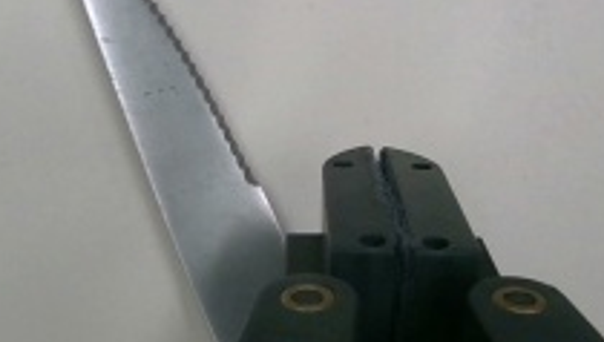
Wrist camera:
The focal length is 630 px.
range to the beige tray @ [588, 56] = 14.9 centimetres.
distance from the spot at [64, 337] to the knife @ [156, 99] = 5.1 centimetres.
depth to the knife @ [156, 99] = 13.4 centimetres.
the spot at [50, 47] range from camera = 13.4 centimetres.
extra depth of the spot at [222, 4] over the spot at [64, 337] = 2.1 centimetres.
